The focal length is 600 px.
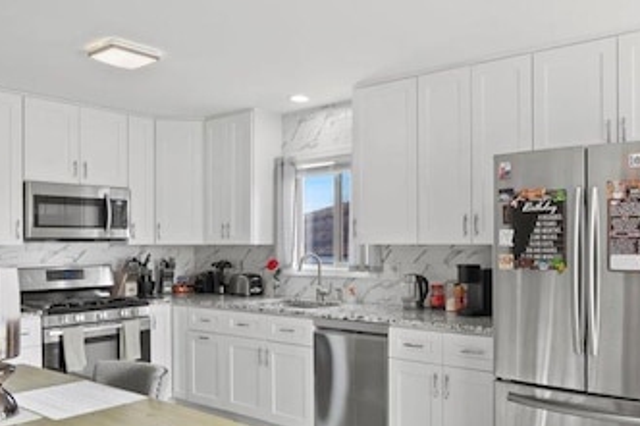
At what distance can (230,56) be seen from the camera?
357cm

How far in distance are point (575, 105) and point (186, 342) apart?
332 cm

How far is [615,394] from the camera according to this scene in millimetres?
2322

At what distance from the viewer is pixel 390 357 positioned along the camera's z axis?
3.38m

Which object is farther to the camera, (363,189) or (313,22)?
(363,189)

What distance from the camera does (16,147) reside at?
14.6ft

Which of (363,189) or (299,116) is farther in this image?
(299,116)

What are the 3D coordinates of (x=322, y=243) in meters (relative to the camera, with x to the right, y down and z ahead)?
(0.04, 0.25, 4.73)

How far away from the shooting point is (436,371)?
10.4 feet

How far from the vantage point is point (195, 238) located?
5.23 metres

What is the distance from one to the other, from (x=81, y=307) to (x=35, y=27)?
6.54ft

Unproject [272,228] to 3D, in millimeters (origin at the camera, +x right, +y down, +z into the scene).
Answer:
(-358, 135, 4947)

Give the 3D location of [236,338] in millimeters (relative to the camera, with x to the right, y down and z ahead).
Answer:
(-579, 903, 4347)

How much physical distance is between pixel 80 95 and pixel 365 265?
2.34 m

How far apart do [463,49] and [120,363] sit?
230 cm

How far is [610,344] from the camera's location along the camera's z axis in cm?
235

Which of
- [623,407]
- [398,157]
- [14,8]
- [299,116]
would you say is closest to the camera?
[623,407]

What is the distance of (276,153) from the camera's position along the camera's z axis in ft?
16.4

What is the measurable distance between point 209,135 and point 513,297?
10.8 feet

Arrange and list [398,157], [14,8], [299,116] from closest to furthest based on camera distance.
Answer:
[14,8], [398,157], [299,116]

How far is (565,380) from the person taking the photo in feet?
8.13

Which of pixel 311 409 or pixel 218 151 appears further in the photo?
pixel 218 151

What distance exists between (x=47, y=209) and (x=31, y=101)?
0.75 metres
